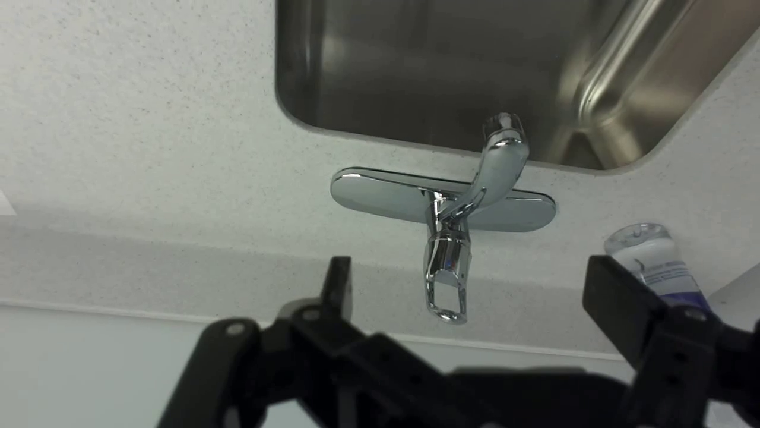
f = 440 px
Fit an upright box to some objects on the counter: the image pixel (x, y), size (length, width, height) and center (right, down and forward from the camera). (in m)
1. chrome faucet: [449, 209]; [0.232, 0.232, 0.148]; [0.102, 0.004, 0.403] m

